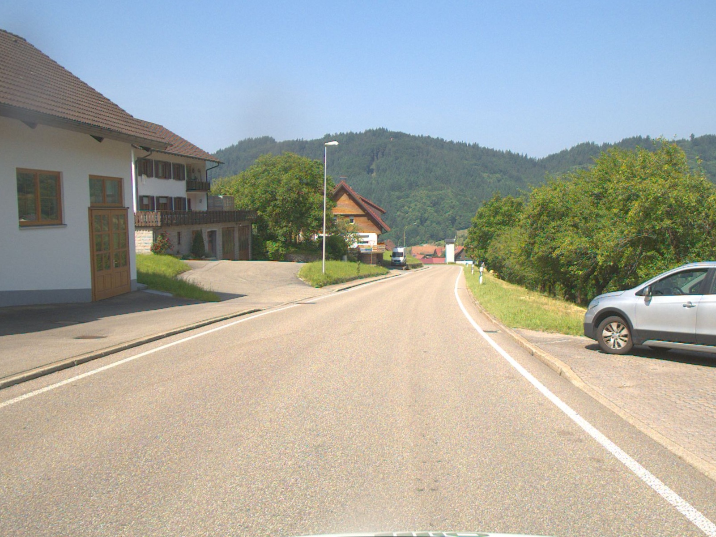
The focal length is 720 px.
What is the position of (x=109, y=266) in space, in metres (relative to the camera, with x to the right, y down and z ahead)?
(-8.75, -0.06, 25.99)

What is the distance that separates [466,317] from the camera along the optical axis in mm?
20418

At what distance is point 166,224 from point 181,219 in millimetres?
3008

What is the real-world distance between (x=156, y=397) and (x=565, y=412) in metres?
4.58

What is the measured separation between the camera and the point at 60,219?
70.8ft

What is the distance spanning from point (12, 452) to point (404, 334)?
10356 millimetres

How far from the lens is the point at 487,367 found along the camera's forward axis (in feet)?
35.6

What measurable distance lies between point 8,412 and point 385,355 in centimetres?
605

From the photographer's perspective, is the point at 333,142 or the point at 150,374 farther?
the point at 333,142

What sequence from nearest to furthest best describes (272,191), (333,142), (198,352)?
(198,352) → (333,142) → (272,191)

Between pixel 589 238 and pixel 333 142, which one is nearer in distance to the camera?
pixel 589 238

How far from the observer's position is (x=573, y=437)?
6639mm

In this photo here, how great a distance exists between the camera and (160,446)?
6.12m

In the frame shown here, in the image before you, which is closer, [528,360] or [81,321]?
[528,360]

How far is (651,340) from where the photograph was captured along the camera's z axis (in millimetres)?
11625

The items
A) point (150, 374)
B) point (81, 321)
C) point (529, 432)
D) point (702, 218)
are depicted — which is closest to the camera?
point (529, 432)

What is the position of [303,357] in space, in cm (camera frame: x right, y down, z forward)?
(-87, 137, 1167)

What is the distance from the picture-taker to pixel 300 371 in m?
10.3

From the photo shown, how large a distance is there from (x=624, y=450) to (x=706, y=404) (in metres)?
2.68

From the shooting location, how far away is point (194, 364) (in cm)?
1105

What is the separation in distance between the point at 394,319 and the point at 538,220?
12888mm

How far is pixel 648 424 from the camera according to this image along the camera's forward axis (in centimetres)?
700

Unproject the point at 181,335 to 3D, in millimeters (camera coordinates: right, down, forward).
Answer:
(-3749, 1352, 15566)
